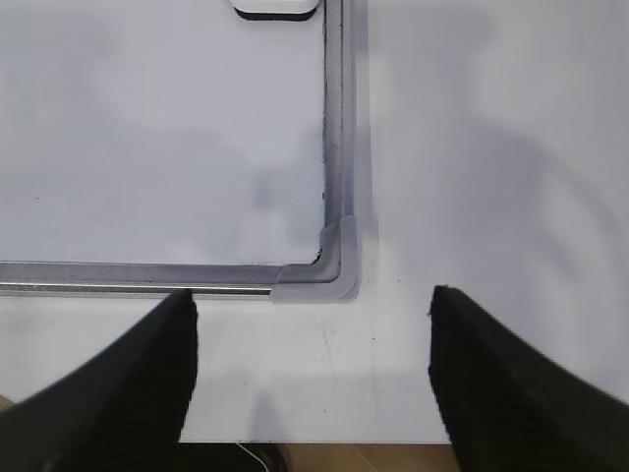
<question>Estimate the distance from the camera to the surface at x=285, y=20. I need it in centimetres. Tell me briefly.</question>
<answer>It's about 32.6 cm away.</answer>
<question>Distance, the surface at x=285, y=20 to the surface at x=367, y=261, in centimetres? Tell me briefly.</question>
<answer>roughly 17.2 cm</answer>
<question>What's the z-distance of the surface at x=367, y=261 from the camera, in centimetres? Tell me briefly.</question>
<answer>Depth: 28.4 cm.</answer>
